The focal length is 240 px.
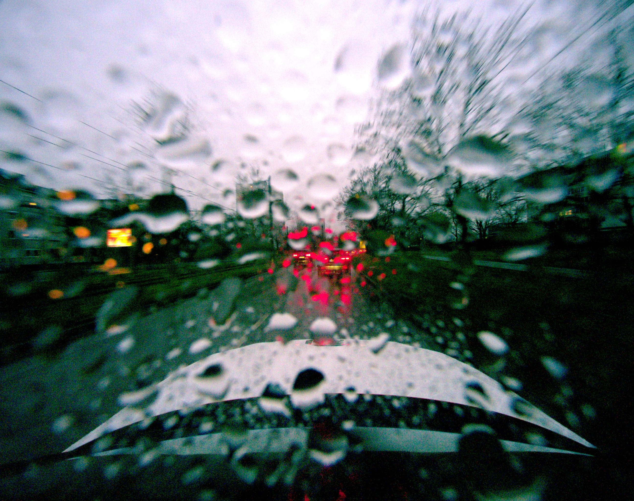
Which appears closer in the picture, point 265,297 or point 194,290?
point 265,297

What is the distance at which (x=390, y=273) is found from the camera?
12.0 meters

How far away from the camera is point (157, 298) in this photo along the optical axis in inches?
274

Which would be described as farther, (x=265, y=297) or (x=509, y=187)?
(x=509, y=187)

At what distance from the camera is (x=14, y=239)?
36.6 metres

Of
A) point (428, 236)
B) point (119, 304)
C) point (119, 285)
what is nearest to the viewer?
point (119, 304)

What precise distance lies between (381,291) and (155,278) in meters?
13.7

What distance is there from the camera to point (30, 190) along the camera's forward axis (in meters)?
39.0

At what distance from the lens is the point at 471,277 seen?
9209 mm

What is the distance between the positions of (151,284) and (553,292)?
1476 cm

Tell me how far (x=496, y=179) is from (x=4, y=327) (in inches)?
564

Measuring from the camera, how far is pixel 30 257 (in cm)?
3810

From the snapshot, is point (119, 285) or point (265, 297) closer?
point (265, 297)

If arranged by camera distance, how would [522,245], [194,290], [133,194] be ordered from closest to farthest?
1. [194,290]
2. [133,194]
3. [522,245]

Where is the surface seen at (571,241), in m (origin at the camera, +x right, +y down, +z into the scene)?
(30.84, -0.91, 29.24)

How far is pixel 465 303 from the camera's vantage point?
5492mm

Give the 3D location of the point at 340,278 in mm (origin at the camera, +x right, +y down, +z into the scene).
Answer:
(972, 1480, 12352)

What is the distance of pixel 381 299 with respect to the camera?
7034 millimetres

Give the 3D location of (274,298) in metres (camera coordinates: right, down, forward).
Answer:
(-1.48, 1.54, 7.53)

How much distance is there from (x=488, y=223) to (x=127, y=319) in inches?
2620

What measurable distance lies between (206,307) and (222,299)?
1.08 m

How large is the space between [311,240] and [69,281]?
14.5 meters

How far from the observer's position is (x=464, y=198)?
9.94 metres
